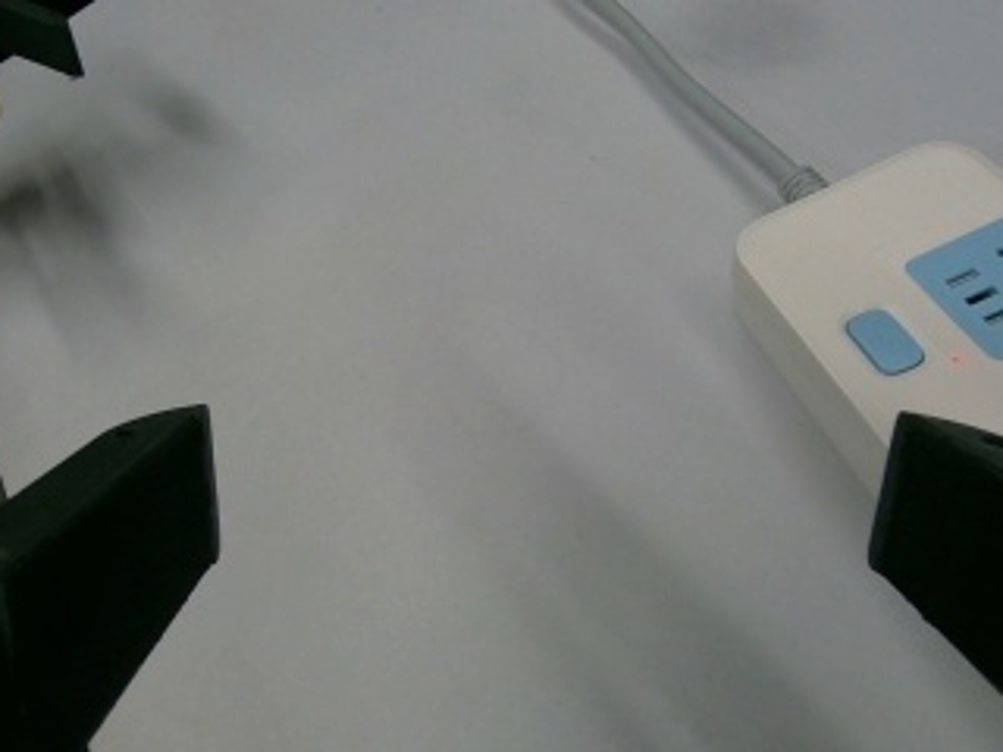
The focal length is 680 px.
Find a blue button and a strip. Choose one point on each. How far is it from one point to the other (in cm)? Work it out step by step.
Blue button: pixel (885, 339), depth ≈ 16.4 cm
Strip: pixel (970, 314), depth ≈ 16.0 cm
Difference across the image ≈ 1.9 cm
Depth difference = 16.4 − 16.0 = 0.4 cm
Total distance = √(difference across the image² + depth difference²) = √(1.9² + 0.4²) = 1.9 cm
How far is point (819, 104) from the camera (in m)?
0.241
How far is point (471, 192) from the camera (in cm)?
27.4
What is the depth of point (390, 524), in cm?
21.3
